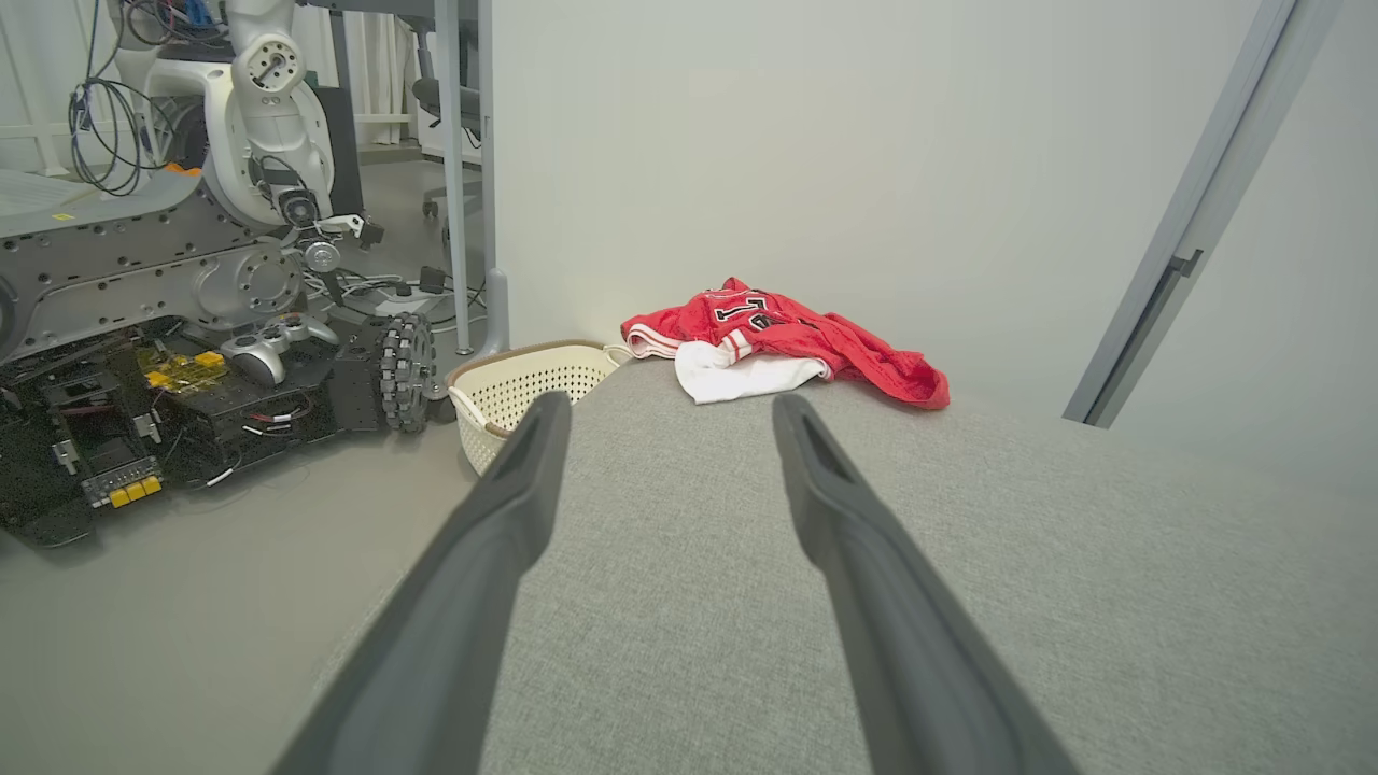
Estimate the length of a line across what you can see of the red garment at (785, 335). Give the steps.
Actual size ≈ 26.2 cm
Endpoints: (657, 312), (924, 360)
Size in pixels = √((924 - 657)² + (360 - 312)²) = 271 px
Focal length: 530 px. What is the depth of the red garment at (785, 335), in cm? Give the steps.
Distance from the camera = focal length × actual size / size in pixels = 530 × 26.2 / 271 = 51.2 cm
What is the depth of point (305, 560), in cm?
65.4
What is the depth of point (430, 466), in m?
0.832
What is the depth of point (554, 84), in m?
0.837
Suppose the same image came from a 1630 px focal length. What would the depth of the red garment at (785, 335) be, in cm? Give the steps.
Distance from the camera = focal length × actual size / size in pixels = 1630 × 26.2 / 271 = 157.6 cm
